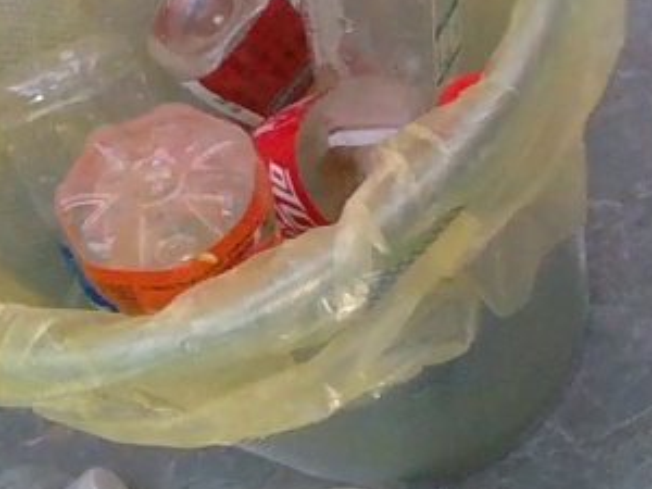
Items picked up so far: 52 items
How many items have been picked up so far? 52 items
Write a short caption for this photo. Empty plastic bottles lie in a bin lined with a yellow plastic bag.
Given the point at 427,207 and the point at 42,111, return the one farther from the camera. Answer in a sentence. Between the point at 427,207 and the point at 42,111, the object deeper in the scene is the point at 42,111.
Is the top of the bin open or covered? The bin is open, with the liner folded over its rim.
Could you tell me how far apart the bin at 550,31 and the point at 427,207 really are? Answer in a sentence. The direct distance between the bin at 550,31 and the point at 427,207 works out to 5.4 cm.
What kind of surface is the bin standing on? It is standing on a grey floor with a mottled pattern.
